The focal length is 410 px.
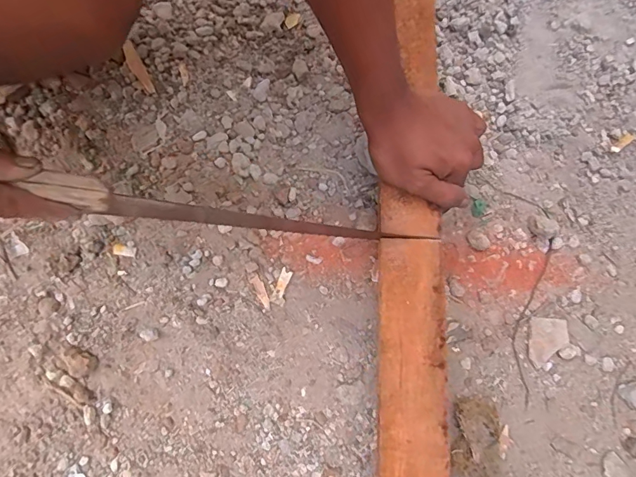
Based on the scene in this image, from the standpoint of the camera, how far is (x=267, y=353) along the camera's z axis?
1.306 ft

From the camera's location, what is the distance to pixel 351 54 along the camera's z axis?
1.017 ft

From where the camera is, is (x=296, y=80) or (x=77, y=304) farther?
(x=296, y=80)

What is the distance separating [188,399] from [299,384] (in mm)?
107

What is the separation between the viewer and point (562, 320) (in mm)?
414

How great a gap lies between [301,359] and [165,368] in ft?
0.43

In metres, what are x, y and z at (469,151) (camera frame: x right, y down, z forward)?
(0.132, -0.076, 0.354)

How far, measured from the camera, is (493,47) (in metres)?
0.48

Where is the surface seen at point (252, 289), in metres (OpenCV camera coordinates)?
(-0.066, 0.052, 0.410)

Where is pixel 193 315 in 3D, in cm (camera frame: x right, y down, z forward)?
(-12.5, 7.8, 40.8)

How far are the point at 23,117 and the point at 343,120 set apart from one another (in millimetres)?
357

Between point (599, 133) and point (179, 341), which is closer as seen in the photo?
point (179, 341)

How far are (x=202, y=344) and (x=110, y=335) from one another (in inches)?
3.60

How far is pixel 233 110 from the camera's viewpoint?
1.528 feet

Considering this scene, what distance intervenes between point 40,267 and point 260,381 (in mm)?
255

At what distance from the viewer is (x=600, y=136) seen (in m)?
0.45

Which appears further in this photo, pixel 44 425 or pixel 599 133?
pixel 599 133

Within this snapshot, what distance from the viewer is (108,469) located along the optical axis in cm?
37.0

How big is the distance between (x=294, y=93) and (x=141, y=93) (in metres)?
0.18

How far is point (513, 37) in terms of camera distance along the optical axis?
0.48 metres

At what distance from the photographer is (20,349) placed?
39.5cm
